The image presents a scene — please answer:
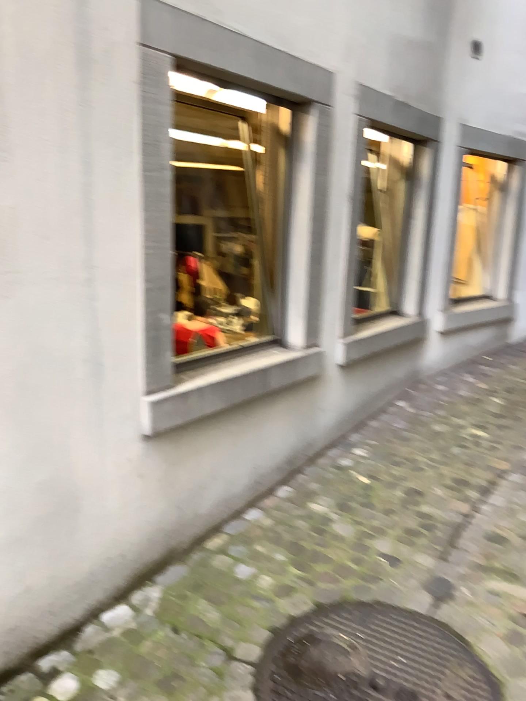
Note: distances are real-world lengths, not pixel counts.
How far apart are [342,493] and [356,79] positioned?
199cm

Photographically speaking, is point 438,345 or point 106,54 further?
point 438,345

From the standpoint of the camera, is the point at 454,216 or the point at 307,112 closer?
the point at 307,112

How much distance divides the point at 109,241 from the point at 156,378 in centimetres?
51

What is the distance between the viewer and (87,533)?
1.93 m

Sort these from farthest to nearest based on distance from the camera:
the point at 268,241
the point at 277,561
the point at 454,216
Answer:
1. the point at 454,216
2. the point at 268,241
3. the point at 277,561

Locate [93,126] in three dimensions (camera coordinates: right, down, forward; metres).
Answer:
(-0.50, -0.64, 1.72)

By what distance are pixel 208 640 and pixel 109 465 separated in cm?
67

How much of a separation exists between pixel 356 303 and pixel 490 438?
1.16m

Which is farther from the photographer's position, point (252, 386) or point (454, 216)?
point (454, 216)

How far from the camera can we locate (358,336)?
322 cm

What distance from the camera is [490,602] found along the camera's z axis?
6.93 ft

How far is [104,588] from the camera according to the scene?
2.03m

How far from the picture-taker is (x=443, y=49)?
11.7 feet

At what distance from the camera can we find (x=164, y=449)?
7.09ft

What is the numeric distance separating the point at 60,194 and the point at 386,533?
188cm

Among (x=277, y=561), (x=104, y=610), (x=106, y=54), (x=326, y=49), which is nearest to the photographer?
(x=106, y=54)

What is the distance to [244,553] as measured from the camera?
240 cm

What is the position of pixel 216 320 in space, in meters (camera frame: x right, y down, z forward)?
(-0.35, -0.17, 4.46)

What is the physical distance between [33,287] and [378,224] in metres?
2.16

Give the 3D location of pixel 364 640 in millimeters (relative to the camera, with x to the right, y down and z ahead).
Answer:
(342, 994, 1952)

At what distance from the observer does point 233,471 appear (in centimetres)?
252

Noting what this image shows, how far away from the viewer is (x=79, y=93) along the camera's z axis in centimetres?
167
